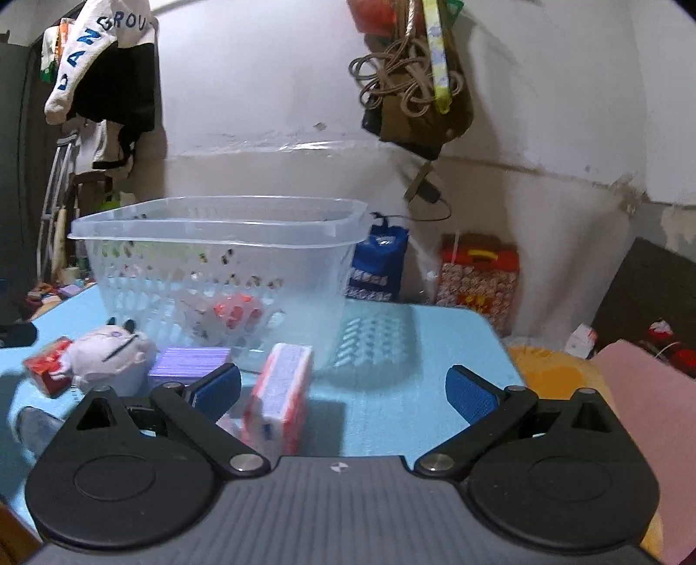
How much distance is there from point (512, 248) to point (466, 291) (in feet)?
0.704

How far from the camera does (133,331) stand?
21.1 centimetres

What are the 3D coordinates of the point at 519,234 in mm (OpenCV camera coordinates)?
(569, -187, 934)

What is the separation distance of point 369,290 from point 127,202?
0.966 m

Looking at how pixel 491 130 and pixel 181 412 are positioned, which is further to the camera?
pixel 491 130

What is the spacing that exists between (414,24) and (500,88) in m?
0.375

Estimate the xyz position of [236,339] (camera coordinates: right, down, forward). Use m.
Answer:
(-0.085, 0.037, 0.245)

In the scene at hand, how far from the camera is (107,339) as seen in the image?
0.184 metres

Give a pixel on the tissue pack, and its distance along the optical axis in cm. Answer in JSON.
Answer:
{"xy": [281, 398], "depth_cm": 15.5}

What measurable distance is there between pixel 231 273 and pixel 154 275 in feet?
0.248

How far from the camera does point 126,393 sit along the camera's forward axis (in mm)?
183

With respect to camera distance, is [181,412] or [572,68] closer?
[181,412]

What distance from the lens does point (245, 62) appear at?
0.886 metres

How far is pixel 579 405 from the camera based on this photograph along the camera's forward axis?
69mm

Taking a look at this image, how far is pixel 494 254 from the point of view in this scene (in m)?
0.939

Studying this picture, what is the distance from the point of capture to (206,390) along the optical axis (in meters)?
0.097

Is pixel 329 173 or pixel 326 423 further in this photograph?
pixel 329 173

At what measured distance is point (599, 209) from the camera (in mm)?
838
